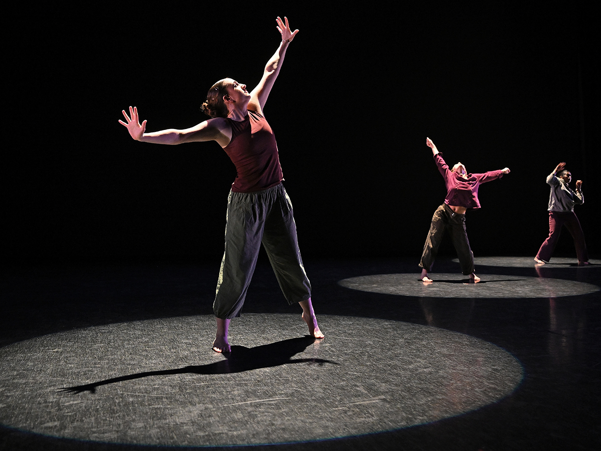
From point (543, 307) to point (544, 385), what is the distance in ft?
6.57

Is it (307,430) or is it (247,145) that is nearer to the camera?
(307,430)

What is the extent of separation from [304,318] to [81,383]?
50.1 inches

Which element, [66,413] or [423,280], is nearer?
[66,413]

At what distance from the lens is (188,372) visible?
2.53m

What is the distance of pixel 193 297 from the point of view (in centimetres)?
491

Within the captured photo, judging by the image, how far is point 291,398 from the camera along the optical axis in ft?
7.05

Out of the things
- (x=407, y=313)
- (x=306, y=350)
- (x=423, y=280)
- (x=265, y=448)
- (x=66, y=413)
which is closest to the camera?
(x=265, y=448)

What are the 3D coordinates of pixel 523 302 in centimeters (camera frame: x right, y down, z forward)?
(168, 58, 442)

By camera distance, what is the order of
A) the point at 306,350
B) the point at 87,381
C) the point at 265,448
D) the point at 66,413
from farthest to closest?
the point at 306,350, the point at 87,381, the point at 66,413, the point at 265,448

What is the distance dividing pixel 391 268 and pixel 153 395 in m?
5.37

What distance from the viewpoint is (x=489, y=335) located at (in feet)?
10.7

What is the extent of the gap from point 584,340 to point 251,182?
1.94 m

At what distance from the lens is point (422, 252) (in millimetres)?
9909

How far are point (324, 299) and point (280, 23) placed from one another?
88.5 inches

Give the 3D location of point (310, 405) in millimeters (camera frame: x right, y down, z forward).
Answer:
(34, 639, 2070)

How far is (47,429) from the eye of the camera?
185 centimetres

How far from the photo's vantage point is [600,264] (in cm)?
758

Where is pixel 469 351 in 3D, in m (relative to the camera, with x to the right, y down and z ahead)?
(0.83, 0.62, 2.88)

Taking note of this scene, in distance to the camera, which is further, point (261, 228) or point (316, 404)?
point (261, 228)

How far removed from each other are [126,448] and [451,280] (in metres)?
4.76

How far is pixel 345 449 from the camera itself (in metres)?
1.69

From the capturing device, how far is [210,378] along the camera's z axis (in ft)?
7.96
